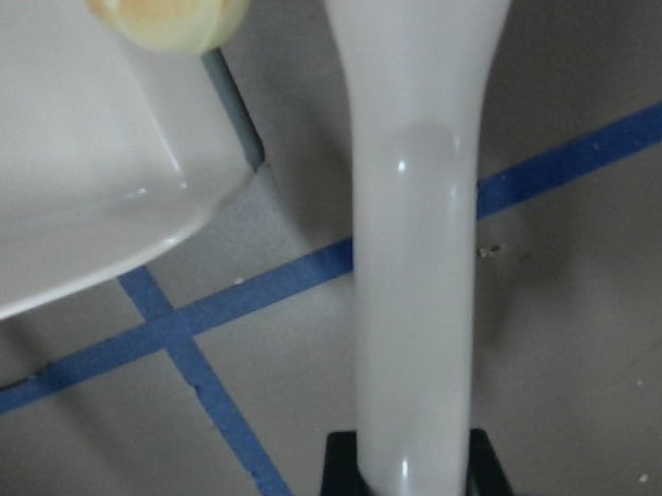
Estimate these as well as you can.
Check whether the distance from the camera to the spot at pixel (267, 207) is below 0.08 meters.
No
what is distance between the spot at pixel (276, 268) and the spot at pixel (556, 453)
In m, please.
0.105 meters
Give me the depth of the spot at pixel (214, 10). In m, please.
0.122 meters
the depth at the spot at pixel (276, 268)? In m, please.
0.178 meters
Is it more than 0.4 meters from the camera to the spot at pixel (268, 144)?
No
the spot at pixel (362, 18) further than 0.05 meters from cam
Yes
